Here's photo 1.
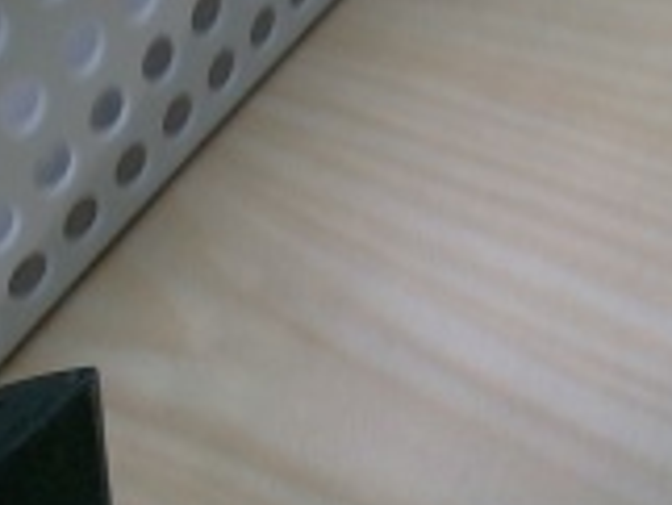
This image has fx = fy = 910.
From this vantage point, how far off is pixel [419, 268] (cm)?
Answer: 18.0 centimetres
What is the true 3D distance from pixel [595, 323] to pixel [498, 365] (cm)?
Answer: 2.1 centimetres
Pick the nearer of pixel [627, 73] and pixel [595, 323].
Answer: Pixel [595, 323]
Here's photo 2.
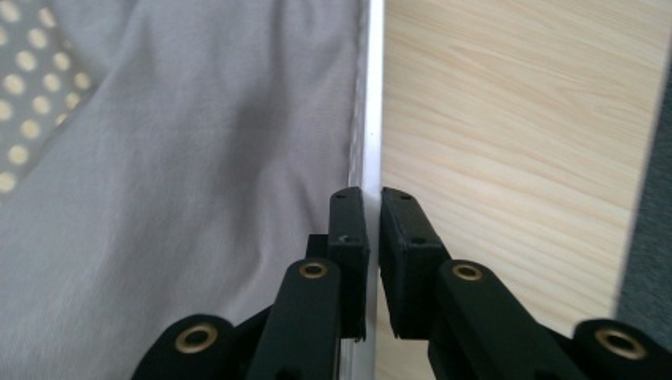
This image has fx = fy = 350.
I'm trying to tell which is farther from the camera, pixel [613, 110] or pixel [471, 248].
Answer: Pixel [613, 110]
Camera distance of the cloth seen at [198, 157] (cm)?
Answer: 19.1 centimetres
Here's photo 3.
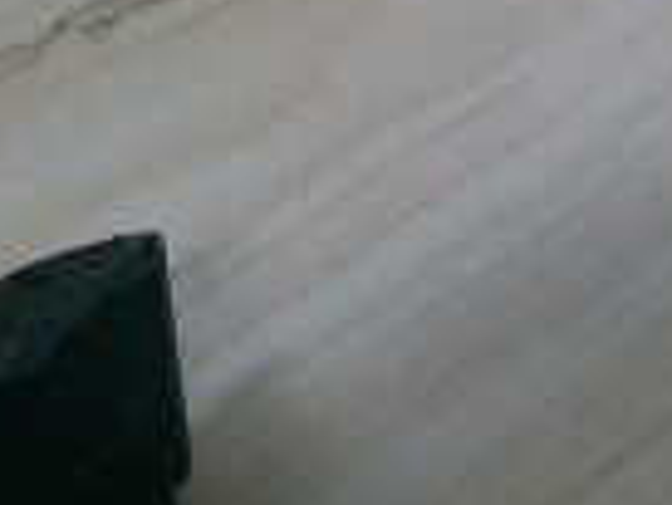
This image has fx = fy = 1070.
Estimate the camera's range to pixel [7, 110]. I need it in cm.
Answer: 12.9 centimetres
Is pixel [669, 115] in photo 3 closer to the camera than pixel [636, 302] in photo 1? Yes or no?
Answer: Yes
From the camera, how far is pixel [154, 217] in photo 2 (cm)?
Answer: 17.8 centimetres
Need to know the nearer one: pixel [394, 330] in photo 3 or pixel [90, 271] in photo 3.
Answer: Pixel [90, 271] in photo 3
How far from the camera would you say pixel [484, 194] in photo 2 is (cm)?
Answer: 19.4 centimetres
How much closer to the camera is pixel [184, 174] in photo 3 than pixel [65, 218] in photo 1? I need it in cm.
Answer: 5.7 centimetres
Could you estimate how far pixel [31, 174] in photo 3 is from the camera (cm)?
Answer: 12.5 centimetres
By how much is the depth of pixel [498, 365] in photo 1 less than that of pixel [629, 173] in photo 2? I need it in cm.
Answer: 3.1 centimetres
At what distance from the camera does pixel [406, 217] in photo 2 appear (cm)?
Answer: 8.4 centimetres
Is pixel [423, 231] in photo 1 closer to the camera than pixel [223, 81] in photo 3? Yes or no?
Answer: No
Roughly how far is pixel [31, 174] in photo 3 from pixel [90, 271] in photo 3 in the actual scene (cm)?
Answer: 4.5 centimetres
